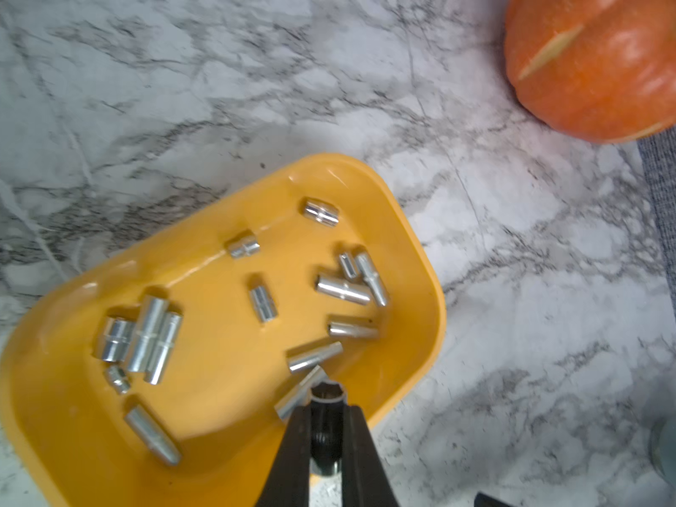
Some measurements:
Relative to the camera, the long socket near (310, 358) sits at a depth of 233 millimetres.
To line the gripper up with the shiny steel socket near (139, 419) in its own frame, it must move 88 millimetres down.
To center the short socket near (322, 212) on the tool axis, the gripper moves 3 millimetres right and 14 millimetres up.
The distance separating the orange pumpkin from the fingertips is 362 millimetres.
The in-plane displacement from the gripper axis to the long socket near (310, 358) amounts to 7 millimetres left and 86 millimetres down.
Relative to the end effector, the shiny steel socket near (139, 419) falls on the left.
